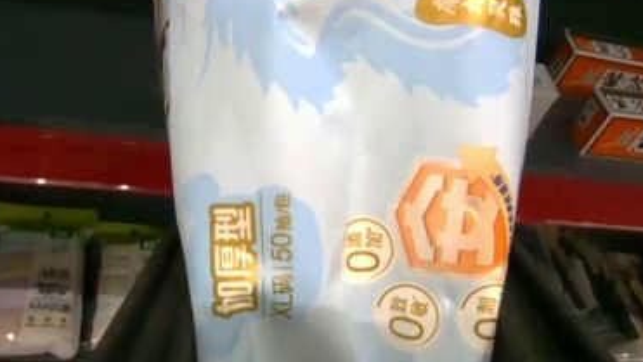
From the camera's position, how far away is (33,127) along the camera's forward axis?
363mm

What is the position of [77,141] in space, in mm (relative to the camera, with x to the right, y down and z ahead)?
(-164, -26, 369)

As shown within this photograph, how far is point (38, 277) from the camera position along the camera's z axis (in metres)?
0.703

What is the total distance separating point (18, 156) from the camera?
1.196ft

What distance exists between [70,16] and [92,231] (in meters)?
0.416

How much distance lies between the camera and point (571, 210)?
1.511ft

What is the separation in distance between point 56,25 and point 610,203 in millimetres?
460

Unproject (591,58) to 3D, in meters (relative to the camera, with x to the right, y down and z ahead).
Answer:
(0.225, -0.102, 0.499)

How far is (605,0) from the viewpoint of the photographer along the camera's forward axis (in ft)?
2.075

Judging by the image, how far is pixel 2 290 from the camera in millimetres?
683

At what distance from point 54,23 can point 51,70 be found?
0.057 metres

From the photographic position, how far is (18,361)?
65.7cm

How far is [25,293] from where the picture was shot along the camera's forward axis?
682 millimetres

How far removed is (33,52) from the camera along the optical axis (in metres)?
0.416

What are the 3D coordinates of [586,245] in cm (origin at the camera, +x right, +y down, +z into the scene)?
(41.2, 10.3, 90.5)

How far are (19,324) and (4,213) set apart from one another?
7.52 inches
